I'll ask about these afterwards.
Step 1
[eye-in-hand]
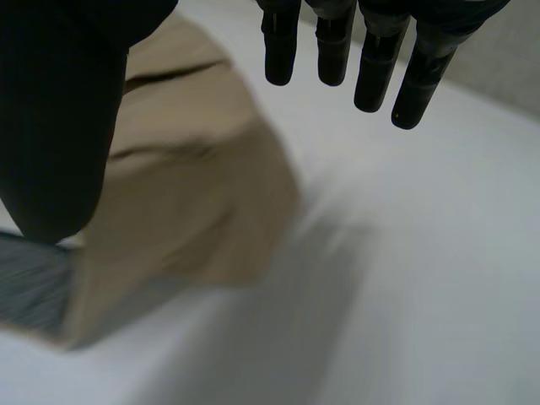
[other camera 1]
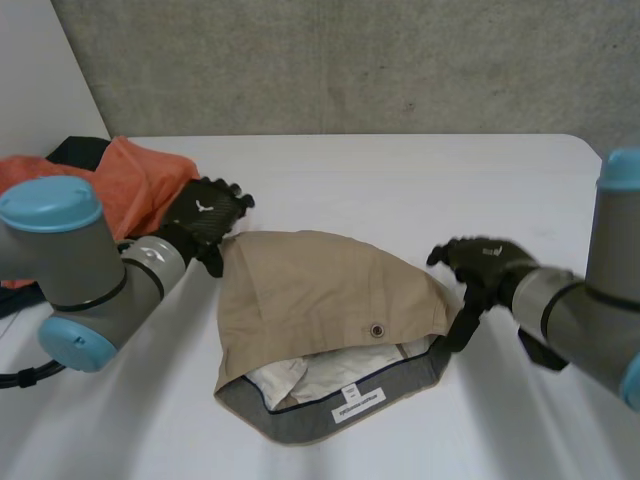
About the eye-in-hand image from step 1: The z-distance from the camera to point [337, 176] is 0.296 meters.
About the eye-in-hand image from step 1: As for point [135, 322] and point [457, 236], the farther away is point [457, 236].
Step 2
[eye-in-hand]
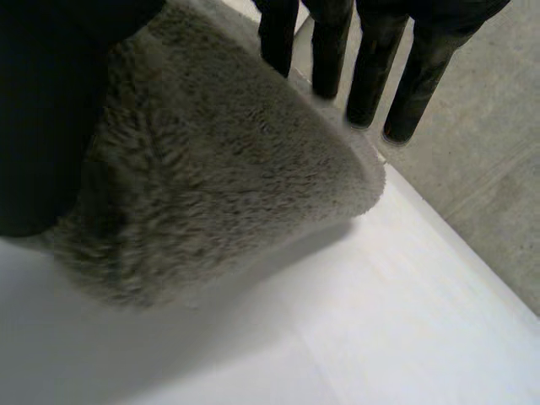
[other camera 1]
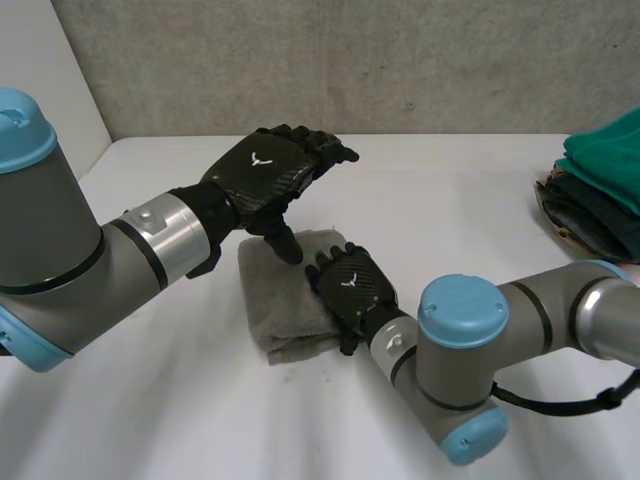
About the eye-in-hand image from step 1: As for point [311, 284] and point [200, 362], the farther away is point [311, 284].
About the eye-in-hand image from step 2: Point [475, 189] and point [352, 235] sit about 0.448 meters from each other.
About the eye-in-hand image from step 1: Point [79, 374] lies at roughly 0.151 meters from the camera.
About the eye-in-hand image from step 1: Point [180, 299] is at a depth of 0.185 meters.
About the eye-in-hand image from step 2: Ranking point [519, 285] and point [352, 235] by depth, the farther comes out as point [519, 285].
